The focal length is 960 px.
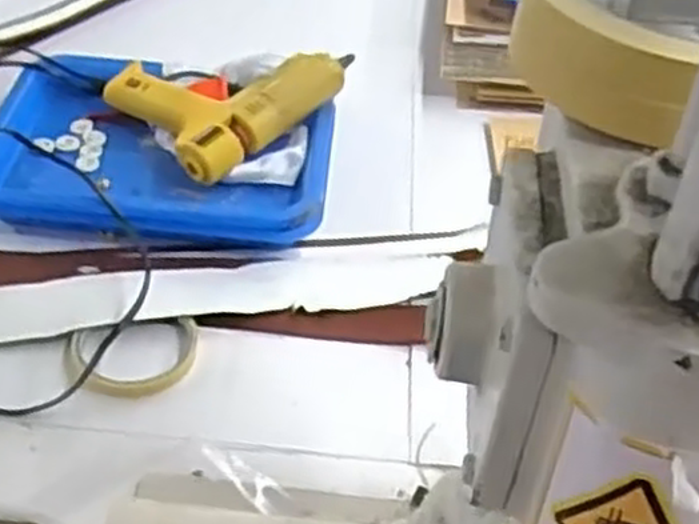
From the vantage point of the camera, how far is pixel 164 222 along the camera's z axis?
2.351ft

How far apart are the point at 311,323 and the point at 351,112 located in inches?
11.11

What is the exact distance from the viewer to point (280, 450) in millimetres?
616

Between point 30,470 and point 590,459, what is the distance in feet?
1.333

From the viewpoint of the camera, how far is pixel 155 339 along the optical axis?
0.658m

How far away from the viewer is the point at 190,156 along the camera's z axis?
76.2 cm

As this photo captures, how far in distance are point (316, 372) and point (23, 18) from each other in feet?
1.756

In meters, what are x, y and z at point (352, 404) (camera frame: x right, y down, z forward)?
(0.001, 0.099, 0.664)

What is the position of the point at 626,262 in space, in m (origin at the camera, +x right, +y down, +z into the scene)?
(0.076, 0.000, 0.268)

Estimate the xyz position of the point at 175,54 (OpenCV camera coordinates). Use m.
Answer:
(-0.180, -0.214, 0.977)

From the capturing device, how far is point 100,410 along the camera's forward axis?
620 millimetres

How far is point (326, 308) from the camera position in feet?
2.292

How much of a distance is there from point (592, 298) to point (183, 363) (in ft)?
1.441

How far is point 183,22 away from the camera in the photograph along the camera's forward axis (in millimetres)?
1020

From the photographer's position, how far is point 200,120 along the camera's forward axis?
2.530 feet

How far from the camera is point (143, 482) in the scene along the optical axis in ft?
1.907
